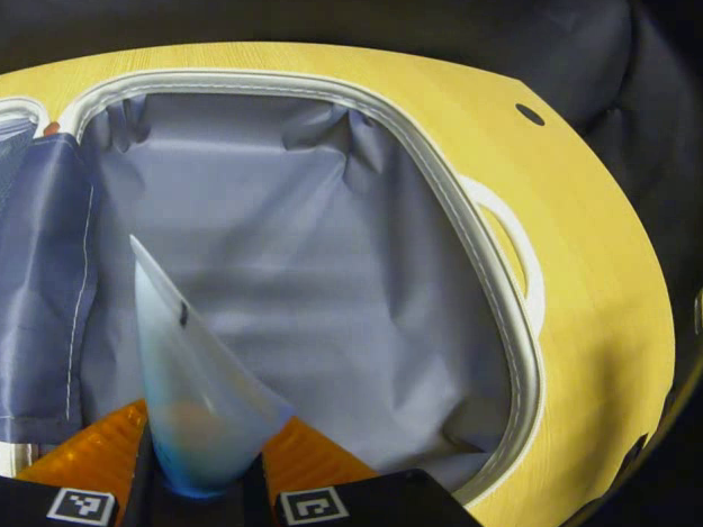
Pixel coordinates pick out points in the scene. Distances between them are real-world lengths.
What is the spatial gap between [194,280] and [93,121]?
0.122 m

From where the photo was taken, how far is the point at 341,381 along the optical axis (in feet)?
0.597

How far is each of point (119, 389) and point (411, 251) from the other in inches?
6.96

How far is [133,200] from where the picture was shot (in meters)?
0.184

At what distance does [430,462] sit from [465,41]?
1.952ft

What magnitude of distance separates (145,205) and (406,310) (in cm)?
17.1

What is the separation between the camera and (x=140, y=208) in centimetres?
18.5

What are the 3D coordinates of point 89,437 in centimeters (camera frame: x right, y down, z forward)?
(-7.9, 7.0, 8.4)

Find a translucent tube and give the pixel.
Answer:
[191, 380]

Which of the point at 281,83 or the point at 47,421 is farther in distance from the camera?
the point at 281,83

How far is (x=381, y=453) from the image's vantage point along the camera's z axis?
0.167 meters

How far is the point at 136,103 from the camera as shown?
0.168 metres

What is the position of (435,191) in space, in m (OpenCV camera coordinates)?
(0.049, -0.042, 0.192)

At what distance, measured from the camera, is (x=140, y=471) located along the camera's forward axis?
0.247 feet

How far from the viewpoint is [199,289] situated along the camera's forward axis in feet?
0.598

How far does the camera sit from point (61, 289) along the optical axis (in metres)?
0.109

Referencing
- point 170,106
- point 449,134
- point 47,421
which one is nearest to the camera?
point 47,421

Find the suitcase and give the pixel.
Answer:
(298, 290)

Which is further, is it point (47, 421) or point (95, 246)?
point (95, 246)
